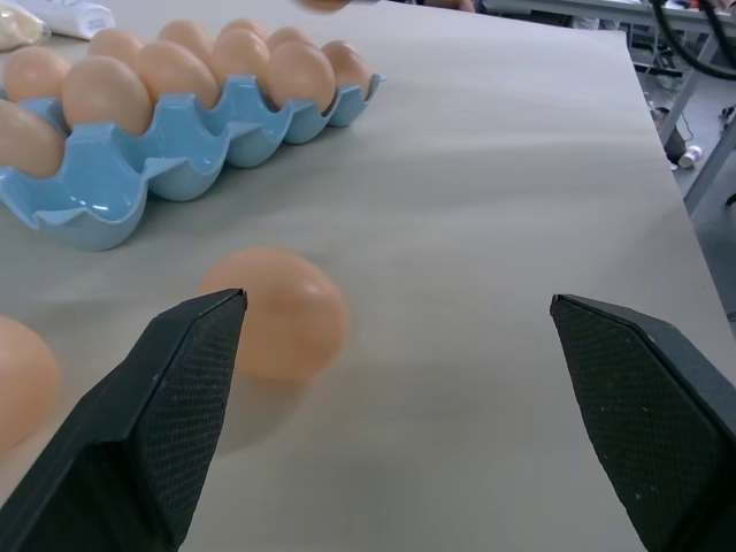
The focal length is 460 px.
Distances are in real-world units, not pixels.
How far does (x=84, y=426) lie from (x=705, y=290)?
8.66 inches

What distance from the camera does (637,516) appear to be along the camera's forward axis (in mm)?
71

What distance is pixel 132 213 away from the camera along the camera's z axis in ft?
0.557

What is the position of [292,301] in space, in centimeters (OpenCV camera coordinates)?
(-2.0, 0.7, 12.2)

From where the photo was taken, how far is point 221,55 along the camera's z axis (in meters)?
0.249

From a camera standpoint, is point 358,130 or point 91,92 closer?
point 91,92

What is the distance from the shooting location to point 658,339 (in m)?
0.071

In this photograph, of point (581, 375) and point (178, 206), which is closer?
point (581, 375)

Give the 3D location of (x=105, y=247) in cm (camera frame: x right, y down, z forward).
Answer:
(-10.2, -1.1, 17.6)

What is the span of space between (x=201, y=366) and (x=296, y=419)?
56 mm

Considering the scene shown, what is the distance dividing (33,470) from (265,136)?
184 millimetres

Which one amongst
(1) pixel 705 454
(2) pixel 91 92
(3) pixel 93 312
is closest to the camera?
(1) pixel 705 454

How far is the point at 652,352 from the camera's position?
69mm

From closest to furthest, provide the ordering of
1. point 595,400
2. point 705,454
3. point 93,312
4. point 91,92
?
point 705,454 → point 595,400 → point 93,312 → point 91,92

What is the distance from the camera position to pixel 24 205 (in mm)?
168

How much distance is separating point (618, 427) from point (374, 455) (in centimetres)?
6.1

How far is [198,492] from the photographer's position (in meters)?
0.074

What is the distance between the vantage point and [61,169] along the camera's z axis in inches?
7.15

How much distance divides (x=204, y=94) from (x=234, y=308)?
17.7 cm

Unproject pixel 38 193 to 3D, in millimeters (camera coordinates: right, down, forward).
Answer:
(-128, -33, 175)

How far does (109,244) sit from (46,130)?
0.059 m

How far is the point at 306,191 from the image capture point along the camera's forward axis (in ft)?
0.731

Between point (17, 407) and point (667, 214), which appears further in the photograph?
point (667, 214)
